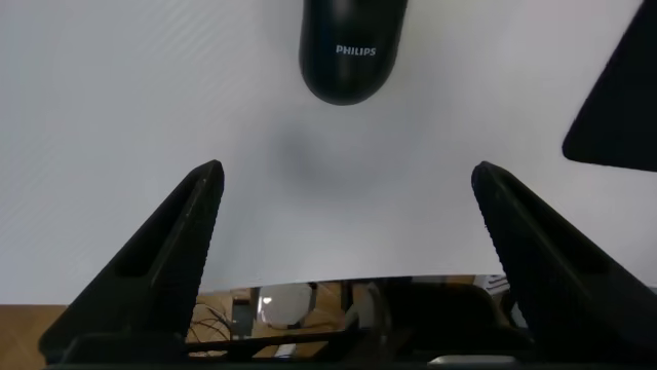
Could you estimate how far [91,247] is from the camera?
25.2cm

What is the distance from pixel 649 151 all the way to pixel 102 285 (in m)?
0.35

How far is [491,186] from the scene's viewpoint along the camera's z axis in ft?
0.38

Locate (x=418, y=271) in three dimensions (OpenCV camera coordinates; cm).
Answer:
(8.5, 7.8, 29.3)

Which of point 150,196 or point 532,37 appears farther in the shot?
point 150,196

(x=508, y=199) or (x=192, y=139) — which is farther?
(x=192, y=139)

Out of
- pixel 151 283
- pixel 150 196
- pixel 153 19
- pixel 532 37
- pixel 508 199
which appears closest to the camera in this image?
pixel 151 283

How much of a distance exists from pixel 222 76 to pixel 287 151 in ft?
0.20

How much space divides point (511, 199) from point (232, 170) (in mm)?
176

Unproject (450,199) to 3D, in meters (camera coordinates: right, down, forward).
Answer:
(0.100, 0.012, 0.257)

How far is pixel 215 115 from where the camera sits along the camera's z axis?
0.690 feet

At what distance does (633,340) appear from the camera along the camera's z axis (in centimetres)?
6.5

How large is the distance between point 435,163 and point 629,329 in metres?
0.18

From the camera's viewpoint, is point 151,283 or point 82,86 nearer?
point 151,283

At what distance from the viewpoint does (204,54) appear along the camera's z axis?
192mm

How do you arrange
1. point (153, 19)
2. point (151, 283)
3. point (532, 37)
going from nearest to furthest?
point (151, 283), point (153, 19), point (532, 37)

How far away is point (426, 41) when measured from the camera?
0.20m

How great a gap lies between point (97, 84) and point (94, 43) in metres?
0.02

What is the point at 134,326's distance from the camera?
0.07 m

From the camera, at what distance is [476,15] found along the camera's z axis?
19.4 centimetres

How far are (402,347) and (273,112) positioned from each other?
31.2cm

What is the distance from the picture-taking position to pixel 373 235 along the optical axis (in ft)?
0.88

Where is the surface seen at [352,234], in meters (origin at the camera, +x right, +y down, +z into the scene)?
(0.024, 0.041, 0.266)
